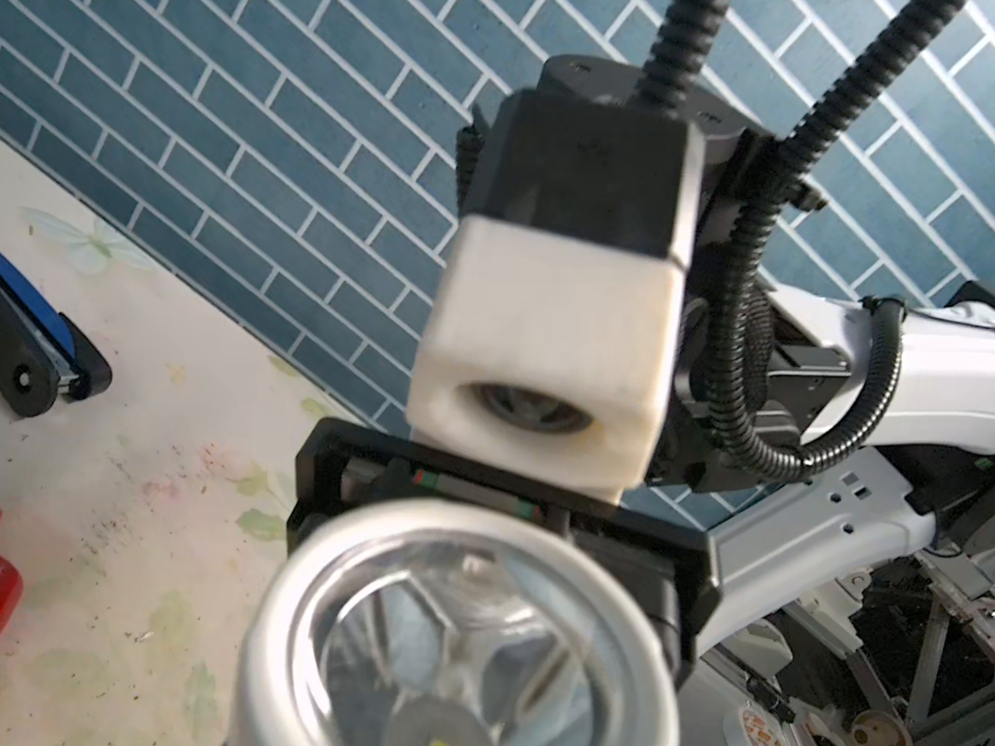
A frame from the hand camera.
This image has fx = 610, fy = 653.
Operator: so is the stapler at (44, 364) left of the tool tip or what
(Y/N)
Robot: Y.
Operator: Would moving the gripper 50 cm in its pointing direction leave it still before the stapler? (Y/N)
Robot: N.
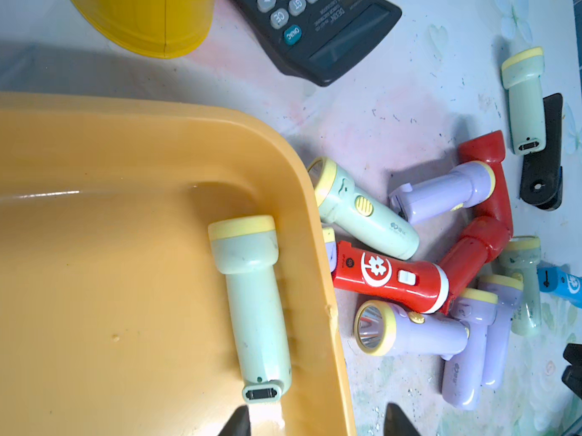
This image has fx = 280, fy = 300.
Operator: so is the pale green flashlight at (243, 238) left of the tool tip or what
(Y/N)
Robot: Y.
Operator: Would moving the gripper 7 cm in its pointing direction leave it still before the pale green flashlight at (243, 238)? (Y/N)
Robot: Y.
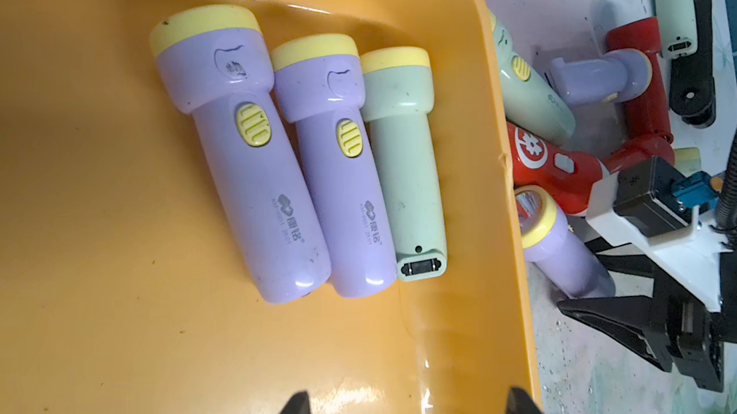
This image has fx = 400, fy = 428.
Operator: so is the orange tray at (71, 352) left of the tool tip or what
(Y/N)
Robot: Y.
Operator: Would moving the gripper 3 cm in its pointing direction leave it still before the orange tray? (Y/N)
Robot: Y.
